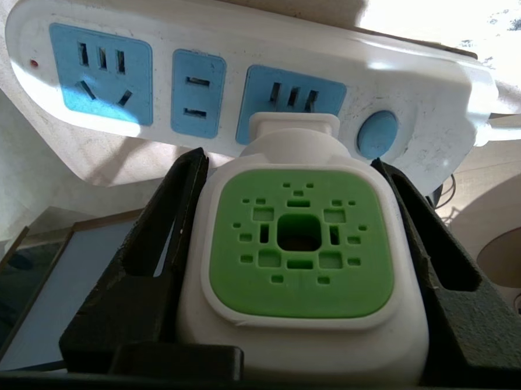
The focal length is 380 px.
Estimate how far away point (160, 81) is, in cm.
14.0
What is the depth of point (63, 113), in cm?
15.5
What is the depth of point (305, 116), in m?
0.12
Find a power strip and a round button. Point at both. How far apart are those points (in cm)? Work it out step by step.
Power strip: at (152, 63), depth: about 13.6 cm
Round button: at (377, 133), depth: about 14.4 cm
Offset across the image: about 8.8 cm
Depth offset = 14.4 - 13.6 = 0.8 cm
Total distance = sqrt(offset across the image^2 + depth offset^2) = sqrt(8.8^2 + 0.8^2) = 8.8 cm
